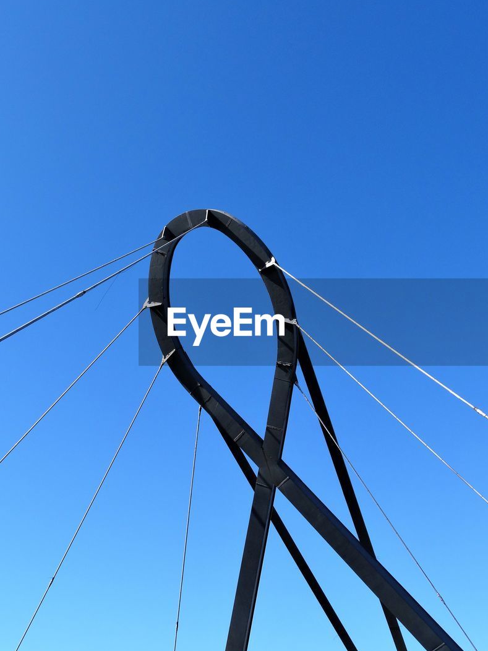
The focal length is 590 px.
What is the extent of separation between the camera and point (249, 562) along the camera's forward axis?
13.1 metres

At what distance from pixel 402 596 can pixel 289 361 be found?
5.55m

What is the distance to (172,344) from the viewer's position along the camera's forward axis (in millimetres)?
14966

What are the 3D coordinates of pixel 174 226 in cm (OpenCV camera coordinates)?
(-182, -260, 1538)

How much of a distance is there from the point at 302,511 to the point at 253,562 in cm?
154

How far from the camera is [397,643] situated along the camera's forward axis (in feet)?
51.1

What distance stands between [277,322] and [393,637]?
28.9 feet

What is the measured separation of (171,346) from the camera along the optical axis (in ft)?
49.2

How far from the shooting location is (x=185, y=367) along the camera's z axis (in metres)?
14.9

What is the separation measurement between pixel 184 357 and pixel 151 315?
1.43 m

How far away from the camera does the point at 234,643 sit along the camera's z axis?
1231cm

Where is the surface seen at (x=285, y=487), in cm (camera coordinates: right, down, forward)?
(94, 370, 1353)

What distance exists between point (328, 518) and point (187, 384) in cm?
468

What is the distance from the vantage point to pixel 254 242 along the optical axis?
14.9 m

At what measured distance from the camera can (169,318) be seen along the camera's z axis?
15.0 meters

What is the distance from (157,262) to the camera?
15237mm

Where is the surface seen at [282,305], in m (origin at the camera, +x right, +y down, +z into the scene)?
(0.95, -0.50, 14.62)

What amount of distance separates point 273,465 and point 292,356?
2626mm
